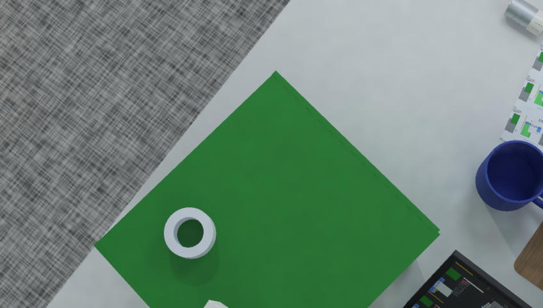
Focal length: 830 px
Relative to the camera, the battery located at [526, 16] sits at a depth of 1.20 m.
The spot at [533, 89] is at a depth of 1.21 m.
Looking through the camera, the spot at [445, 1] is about 1.25 m away.
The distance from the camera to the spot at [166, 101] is 2.08 m.
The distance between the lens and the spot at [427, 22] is 1.24 m.
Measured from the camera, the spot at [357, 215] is 0.87 m away.
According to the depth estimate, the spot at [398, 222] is 0.86 m from the camera.
